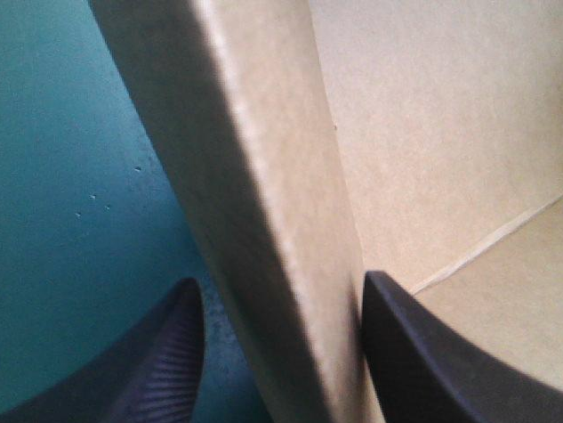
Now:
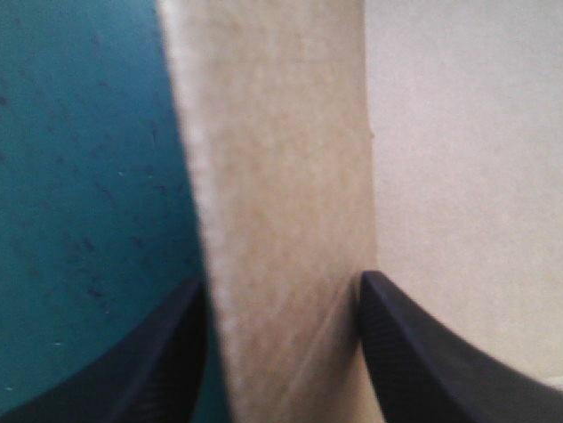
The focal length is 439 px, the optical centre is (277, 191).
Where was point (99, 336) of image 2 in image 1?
[161, 165]
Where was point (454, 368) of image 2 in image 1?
on the gripper
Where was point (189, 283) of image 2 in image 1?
on the gripper
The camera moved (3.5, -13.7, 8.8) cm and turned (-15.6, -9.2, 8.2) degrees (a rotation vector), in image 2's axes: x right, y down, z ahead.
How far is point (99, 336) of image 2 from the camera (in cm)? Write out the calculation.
In image 1: (161, 165)
Lens distortion: small
With the camera's turn undone = (161, 165) rotated by (15.6, 9.2, -8.2) degrees = (219, 55)
Disparity in y = 55 - 336 = -281 px
Pixels from centre = 55 - 191 = -136 px
Depth = (focal length × move down - pixels from centre × move ahead) / disparity = (439 × (-13.7) - (-136) × 8.8) / (-281) = (-6014.3 - (-1196.8)) / (-281) = -4817.5 / (-281) = 17.1 cm
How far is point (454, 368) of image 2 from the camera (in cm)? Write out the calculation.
In image 1: it moves with the camera, so can't triangulate
Depth ≈ 7.3 cm
